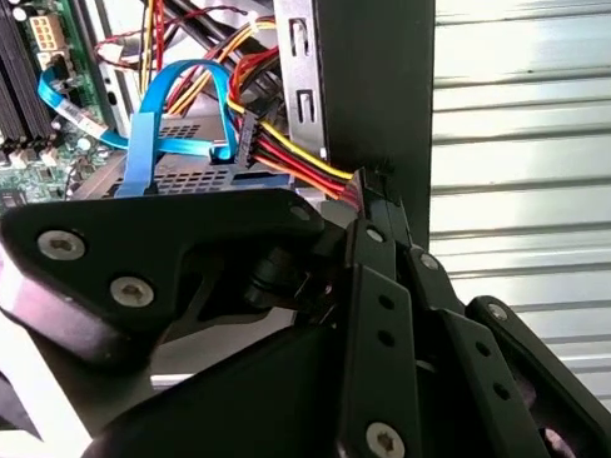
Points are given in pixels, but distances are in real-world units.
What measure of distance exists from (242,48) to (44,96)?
11.6cm

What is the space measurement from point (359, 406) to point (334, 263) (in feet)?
0.17

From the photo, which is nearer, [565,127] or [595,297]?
[565,127]

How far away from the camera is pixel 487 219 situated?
1.242 ft

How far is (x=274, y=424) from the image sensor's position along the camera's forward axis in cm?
6.9

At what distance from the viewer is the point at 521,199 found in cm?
36.8

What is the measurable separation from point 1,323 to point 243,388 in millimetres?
36

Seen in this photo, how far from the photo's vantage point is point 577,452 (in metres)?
0.09

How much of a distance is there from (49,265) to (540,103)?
337mm

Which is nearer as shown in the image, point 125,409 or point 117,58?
point 125,409

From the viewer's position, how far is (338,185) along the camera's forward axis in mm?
172

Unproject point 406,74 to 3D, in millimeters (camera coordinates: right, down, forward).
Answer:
(32, -49, 156)

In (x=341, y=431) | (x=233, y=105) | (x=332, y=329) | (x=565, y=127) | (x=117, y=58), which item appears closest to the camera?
(x=341, y=431)

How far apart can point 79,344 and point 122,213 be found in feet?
0.08

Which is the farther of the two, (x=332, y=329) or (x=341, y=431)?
(x=332, y=329)

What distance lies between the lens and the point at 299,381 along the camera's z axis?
0.256 ft

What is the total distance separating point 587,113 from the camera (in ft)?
1.09

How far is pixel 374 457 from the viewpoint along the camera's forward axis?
0.200 ft

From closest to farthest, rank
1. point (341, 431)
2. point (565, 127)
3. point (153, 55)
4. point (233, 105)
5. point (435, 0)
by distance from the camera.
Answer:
point (341, 431) < point (435, 0) < point (233, 105) < point (153, 55) < point (565, 127)

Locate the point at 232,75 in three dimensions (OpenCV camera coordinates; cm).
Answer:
(-2.7, -5.7, 18.7)

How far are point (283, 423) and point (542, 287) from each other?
39.6cm

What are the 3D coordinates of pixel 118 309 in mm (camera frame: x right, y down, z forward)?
(-26, 11, 70)

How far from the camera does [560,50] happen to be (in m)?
0.31
